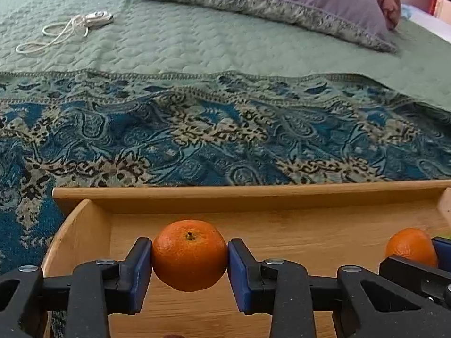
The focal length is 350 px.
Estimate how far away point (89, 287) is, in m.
0.085
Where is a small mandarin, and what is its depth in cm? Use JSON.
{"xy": [189, 257], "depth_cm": 13.7}
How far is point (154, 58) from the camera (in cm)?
49.8
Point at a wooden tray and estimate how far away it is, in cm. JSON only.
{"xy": [254, 192], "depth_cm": 25.4}
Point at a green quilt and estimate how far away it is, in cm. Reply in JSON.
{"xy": [194, 33], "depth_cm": 61.6}
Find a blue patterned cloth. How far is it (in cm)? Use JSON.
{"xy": [194, 137], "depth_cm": 33.8}
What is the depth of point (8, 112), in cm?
36.1
